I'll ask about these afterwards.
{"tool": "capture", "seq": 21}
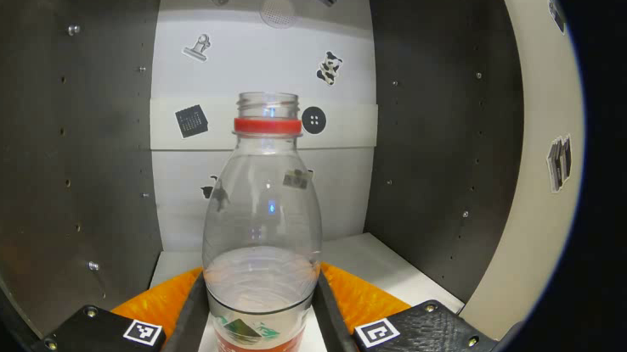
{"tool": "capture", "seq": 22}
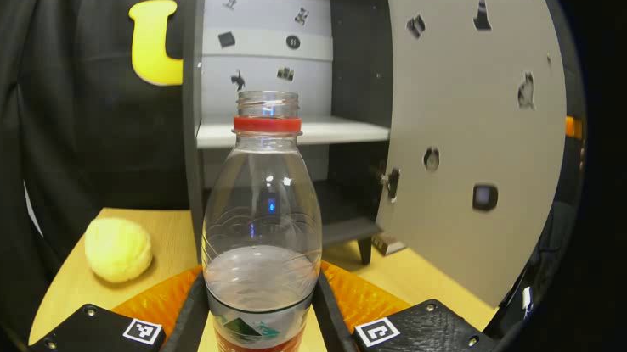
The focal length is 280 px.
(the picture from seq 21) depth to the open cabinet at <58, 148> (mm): 95
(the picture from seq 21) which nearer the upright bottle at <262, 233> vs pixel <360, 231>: upright bottle at <262, 233>
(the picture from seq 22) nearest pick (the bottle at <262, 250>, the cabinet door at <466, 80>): bottle
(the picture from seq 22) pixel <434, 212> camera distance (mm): 365
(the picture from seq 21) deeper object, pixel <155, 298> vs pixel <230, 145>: pixel <230, 145>
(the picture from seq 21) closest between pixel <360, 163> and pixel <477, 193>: pixel <477, 193>
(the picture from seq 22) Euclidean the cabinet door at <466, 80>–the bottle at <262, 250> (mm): 326
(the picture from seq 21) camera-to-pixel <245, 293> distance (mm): 104
